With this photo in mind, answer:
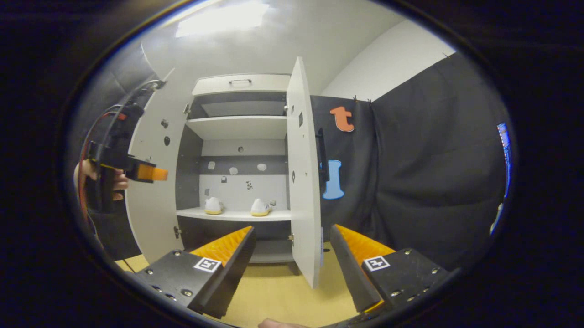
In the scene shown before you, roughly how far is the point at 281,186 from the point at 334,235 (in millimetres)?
693

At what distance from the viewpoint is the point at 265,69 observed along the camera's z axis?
1689 mm

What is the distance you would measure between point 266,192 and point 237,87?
65.7 cm

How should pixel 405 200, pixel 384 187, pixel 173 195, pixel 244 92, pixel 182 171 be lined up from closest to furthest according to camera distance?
pixel 173 195 → pixel 182 171 → pixel 244 92 → pixel 405 200 → pixel 384 187

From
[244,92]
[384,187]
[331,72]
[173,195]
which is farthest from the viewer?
[331,72]

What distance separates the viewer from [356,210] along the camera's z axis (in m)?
1.018

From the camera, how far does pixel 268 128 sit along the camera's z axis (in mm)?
709

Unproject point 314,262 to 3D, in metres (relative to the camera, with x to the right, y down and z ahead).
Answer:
(0.047, 0.235, 0.252)

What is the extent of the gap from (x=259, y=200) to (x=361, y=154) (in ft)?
2.986

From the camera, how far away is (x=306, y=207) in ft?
1.045

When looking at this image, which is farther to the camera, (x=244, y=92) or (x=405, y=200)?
(x=405, y=200)

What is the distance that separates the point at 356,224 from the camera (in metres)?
1.010

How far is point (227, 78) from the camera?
1.910 ft

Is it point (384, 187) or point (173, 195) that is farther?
point (384, 187)

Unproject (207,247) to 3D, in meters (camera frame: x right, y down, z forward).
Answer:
(-0.069, 0.074, 0.087)

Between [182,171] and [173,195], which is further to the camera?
[182,171]

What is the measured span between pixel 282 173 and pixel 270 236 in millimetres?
410

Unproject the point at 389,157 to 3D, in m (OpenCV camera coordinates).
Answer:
(0.782, -0.088, 0.986)

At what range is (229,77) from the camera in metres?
0.587

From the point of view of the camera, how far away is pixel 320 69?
1.788 metres

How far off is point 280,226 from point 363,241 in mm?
712

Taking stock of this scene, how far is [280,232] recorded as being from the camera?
0.730 m

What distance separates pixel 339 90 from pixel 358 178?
1626 millimetres
